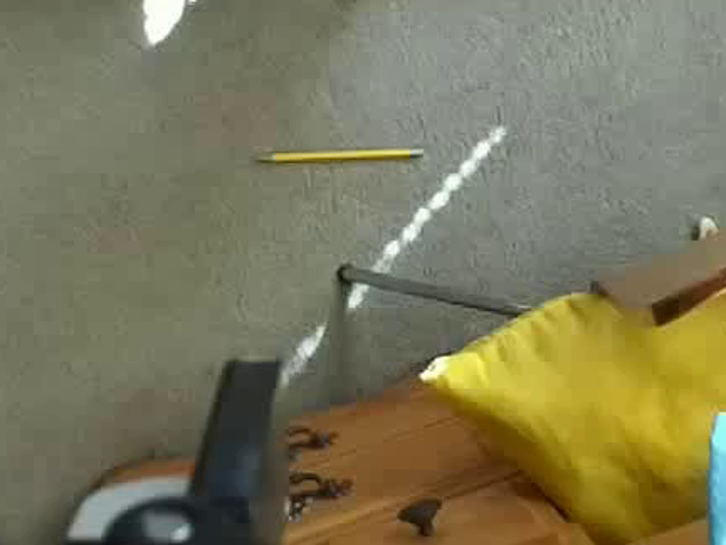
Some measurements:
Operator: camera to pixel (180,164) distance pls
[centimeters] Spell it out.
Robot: one hundred thirty-three centimetres
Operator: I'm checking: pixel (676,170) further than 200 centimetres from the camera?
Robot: no
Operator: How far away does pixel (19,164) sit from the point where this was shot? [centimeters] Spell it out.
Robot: one hundred thirty-one centimetres
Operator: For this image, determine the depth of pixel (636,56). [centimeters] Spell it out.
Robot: one hundred thirty-nine centimetres
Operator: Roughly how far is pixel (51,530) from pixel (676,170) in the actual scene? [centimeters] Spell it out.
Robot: eighty-one centimetres
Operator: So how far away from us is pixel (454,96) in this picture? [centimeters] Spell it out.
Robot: one hundred thirty-six centimetres
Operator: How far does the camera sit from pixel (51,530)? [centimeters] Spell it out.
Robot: one hundred thirty-five centimetres
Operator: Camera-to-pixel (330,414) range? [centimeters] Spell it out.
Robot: one hundred thirty-four centimetres
